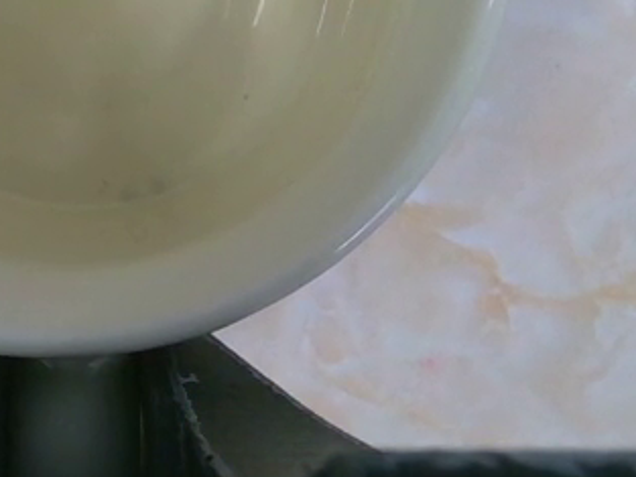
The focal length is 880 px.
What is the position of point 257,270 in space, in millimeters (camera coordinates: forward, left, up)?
(91, 6, -3)

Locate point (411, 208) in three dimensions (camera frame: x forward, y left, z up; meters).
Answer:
(0.201, -0.019, 0.007)

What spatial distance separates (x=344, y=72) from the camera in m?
0.11

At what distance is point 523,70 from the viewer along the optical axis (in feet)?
0.65

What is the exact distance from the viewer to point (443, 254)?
0.675ft

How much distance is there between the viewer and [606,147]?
208 mm

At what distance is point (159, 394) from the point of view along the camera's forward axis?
0.09 meters

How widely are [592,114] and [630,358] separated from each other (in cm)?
5.8

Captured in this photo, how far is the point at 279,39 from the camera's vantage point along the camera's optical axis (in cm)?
13.4

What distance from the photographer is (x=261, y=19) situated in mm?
137

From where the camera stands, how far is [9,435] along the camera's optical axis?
79 mm

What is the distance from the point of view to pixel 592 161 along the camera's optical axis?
20.8 cm

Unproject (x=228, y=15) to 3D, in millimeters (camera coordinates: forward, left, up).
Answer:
(137, 14, 35)

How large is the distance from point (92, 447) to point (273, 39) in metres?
0.07

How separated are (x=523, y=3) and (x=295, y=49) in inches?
3.20

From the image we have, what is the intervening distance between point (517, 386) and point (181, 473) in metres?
0.16

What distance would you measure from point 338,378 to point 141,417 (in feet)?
0.41
